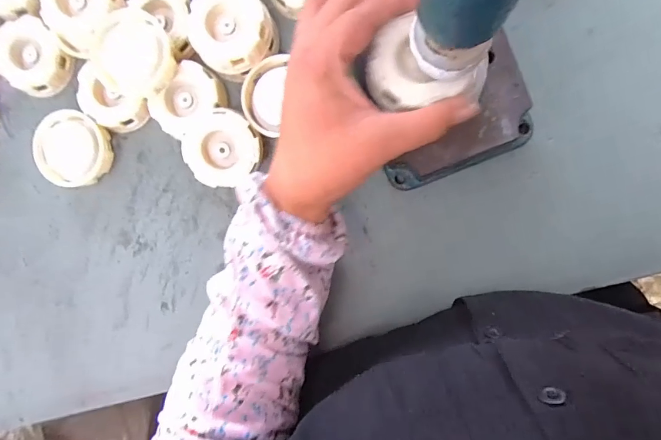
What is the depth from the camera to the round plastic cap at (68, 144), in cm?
36.0
